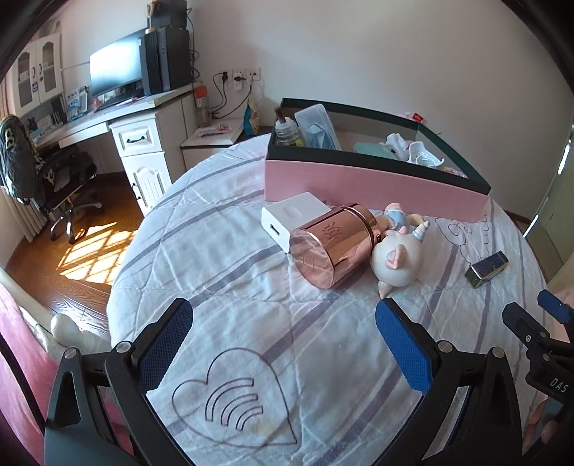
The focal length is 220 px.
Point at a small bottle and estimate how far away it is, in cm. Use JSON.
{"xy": [287, 131], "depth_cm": 20.9}
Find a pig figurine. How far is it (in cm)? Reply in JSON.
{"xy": [397, 257], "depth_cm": 12.3}
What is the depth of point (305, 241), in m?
0.141
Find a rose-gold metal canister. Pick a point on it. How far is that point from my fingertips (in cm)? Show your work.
Where the fingertips would meet: pixel (282, 293), depth ≈ 13.1 cm
Rose-gold metal canister: pixel (327, 248), depth ≈ 13.1 cm
Ahead = object depth − fingertip depth = 13.1 − 13.1 = 0.0 cm
Right of the fingertips ≈ 2.7 cm
Down from the fingertips ≈ -2.8 cm
Total distance = √(ahead² + right² + down²) = √(0.0² + 2.7² + (-2.8)²) = 3.9 cm
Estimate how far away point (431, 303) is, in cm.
14.0
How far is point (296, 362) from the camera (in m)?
0.112
